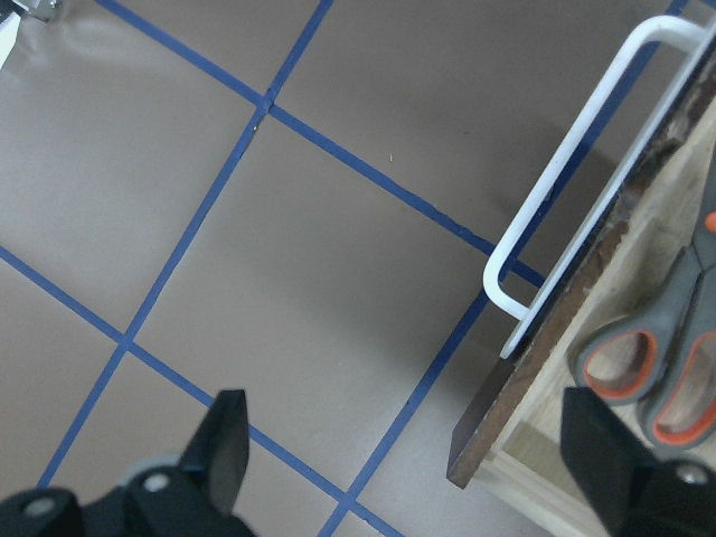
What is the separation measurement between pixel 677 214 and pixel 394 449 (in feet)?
0.880

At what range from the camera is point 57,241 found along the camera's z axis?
0.474 metres

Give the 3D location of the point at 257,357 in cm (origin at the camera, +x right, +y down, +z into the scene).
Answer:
(-8.9, 7.6, 43.8)

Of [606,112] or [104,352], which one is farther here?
[104,352]

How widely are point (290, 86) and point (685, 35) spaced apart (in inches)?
11.91

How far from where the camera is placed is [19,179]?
1.586 feet

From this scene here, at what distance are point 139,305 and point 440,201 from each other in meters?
0.278

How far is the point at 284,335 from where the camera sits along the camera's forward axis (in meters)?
0.436

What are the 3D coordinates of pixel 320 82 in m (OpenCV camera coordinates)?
(-0.036, -0.159, 0.445)

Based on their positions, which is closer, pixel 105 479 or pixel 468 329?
pixel 468 329

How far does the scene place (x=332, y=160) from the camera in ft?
1.441

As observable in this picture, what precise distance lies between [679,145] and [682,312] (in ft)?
0.281

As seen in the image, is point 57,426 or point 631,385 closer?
point 631,385

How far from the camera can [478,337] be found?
41.3cm

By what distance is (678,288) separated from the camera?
9.92 inches

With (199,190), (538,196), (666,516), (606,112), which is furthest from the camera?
(199,190)

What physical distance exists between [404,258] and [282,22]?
0.767ft

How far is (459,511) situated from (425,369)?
0.366ft

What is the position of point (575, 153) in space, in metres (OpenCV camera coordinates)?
(0.168, -0.090, 0.408)

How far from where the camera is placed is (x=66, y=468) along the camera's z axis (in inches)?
18.21

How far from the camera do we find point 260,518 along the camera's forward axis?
0.431 meters

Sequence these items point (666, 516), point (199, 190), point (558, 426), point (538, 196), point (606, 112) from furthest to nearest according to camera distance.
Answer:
point (199, 190)
point (606, 112)
point (558, 426)
point (538, 196)
point (666, 516)

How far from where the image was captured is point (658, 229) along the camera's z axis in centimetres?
26.3
